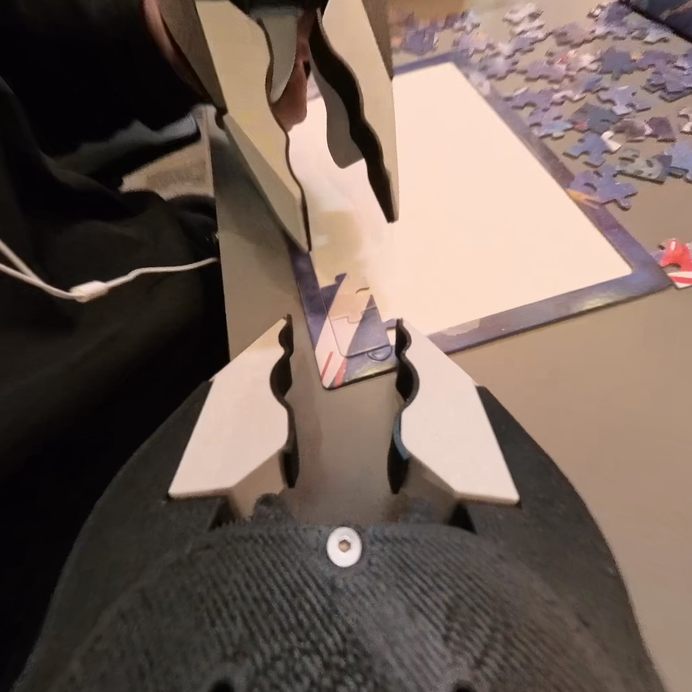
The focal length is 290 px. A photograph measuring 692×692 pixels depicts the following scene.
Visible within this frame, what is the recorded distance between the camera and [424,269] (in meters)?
0.195

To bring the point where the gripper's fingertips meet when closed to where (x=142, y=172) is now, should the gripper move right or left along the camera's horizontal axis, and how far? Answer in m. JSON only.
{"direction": "left", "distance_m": 0.964}

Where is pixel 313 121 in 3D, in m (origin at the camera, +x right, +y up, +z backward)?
(-0.030, 0.210, -0.271)

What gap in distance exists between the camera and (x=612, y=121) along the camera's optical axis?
23.2cm

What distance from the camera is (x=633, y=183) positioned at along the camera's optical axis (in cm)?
20.6

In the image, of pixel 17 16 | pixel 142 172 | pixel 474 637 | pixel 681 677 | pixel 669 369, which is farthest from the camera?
pixel 142 172

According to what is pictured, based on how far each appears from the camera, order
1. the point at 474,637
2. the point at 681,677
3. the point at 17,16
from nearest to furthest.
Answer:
1. the point at 474,637
2. the point at 681,677
3. the point at 17,16

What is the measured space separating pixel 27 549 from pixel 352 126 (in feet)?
0.879

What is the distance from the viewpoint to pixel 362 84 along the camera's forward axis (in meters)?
0.139

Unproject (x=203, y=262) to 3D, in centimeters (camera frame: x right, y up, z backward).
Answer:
(-10.4, 6.1, -21.2)

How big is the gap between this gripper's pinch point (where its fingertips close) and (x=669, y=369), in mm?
173

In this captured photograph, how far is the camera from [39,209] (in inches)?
6.78

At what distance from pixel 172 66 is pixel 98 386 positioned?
0.226 metres

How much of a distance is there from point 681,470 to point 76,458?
0.298 metres

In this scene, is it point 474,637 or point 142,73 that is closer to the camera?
point 474,637

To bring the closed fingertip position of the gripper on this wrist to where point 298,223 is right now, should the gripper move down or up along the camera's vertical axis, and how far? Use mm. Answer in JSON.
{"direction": "up", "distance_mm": 46}

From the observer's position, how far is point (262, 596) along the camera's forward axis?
44mm

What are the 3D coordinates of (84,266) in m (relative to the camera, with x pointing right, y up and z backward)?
(-0.156, 0.048, -0.174)

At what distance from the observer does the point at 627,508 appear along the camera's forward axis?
13.2 centimetres

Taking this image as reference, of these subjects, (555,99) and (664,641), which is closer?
(664,641)

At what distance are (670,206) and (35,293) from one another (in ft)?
1.245

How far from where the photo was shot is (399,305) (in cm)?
18.6

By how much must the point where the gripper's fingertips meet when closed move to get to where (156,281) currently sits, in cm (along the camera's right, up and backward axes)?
(-12.2, 2.7, -3.5)

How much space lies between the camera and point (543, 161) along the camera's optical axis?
0.731 feet

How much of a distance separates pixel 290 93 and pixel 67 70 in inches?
7.72

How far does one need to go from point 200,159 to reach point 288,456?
167.7 cm

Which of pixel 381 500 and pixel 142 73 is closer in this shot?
pixel 381 500
